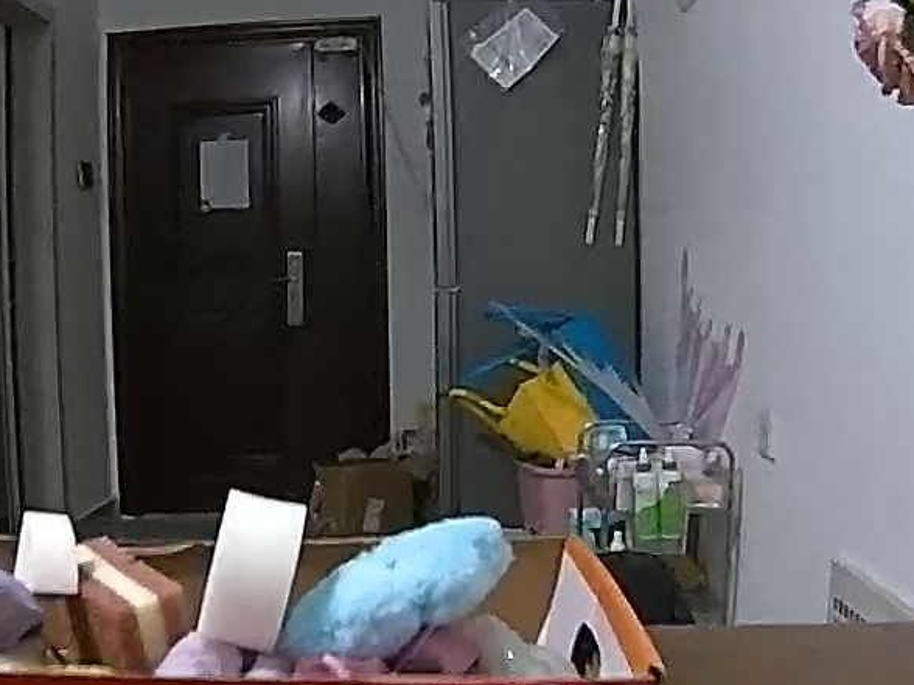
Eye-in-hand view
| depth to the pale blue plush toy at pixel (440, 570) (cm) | 43.2 |
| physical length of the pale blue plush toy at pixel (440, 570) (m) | 0.097 |
